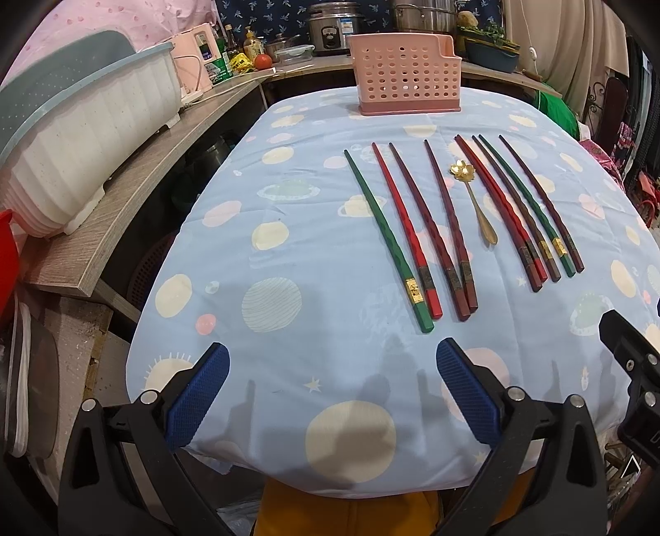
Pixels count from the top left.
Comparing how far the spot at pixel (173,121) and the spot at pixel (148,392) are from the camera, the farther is the spot at pixel (173,121).
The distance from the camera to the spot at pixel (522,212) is 7.5 inches.
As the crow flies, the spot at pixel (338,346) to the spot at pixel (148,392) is 4.5 inches.
